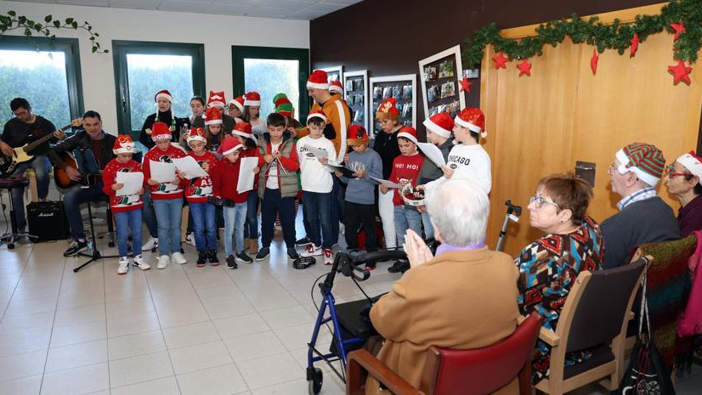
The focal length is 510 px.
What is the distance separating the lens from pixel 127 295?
4.25 metres

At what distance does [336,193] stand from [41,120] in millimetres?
3702

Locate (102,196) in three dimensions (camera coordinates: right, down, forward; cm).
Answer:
(-276, -1, 567)

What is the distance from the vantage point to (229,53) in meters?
7.97

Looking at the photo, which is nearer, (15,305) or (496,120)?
(15,305)

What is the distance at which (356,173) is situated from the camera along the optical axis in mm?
4672

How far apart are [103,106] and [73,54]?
0.78 meters

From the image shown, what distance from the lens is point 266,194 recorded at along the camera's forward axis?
196 inches

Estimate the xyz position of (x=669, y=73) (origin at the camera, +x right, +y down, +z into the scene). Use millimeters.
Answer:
(2218, -865, 3503)

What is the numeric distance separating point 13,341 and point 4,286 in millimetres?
1294

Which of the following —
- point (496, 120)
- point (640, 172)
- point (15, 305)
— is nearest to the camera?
point (640, 172)

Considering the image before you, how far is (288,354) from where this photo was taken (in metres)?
3.24

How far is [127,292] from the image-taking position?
14.1ft

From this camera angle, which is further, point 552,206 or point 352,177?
point 352,177

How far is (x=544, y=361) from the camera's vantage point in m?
2.19

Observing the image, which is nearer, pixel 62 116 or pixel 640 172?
pixel 640 172

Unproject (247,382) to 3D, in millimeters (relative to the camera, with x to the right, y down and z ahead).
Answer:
(-592, 1063, 2914)

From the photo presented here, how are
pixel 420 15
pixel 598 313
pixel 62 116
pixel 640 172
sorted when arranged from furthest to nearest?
pixel 62 116, pixel 420 15, pixel 640 172, pixel 598 313

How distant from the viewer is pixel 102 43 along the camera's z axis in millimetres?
7250

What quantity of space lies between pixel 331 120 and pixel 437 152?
1723 millimetres

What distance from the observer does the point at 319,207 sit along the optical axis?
5.04 metres

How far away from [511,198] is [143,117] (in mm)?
5605

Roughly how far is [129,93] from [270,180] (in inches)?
153
